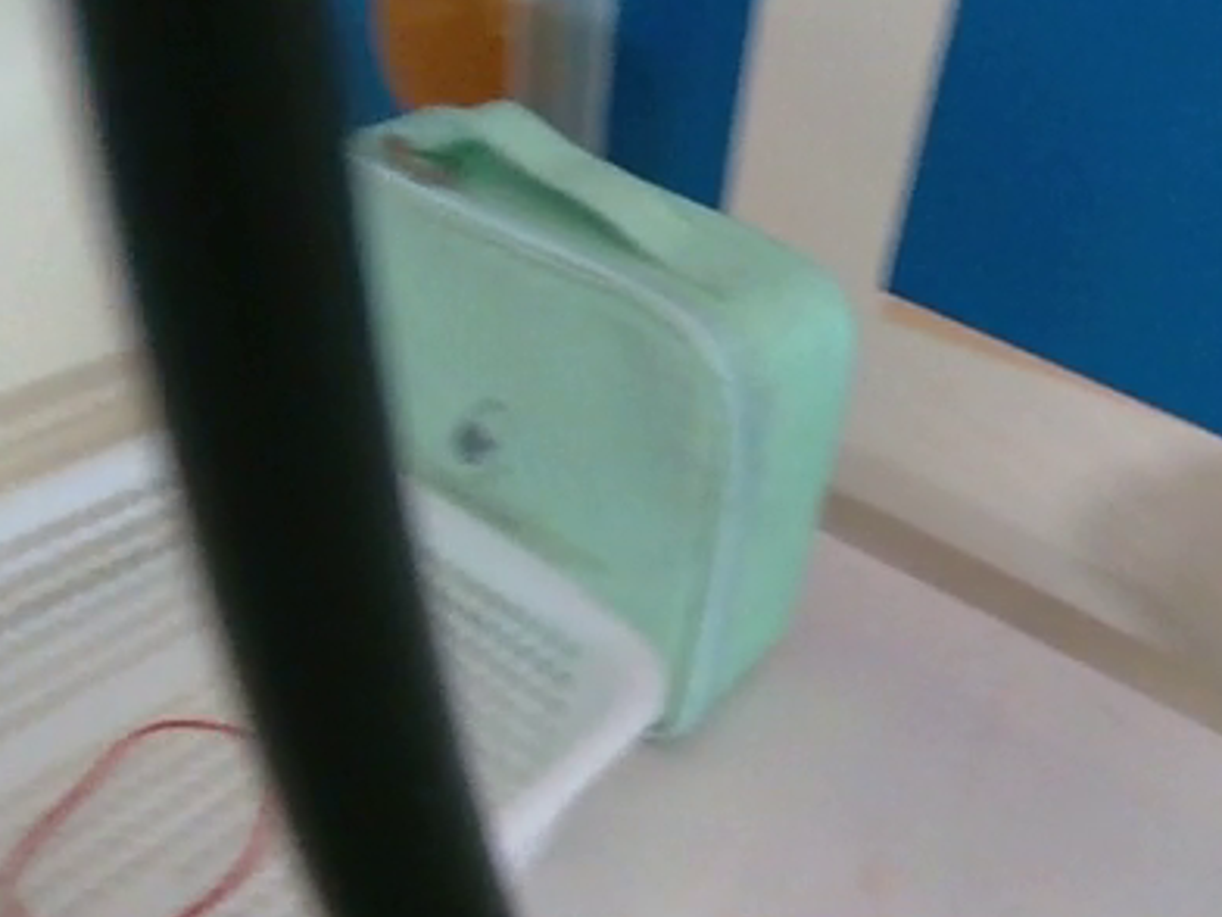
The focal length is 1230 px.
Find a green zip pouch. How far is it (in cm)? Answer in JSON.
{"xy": [615, 369], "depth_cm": 47.1}
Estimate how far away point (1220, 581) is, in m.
0.682
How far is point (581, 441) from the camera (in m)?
0.501
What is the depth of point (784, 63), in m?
0.682
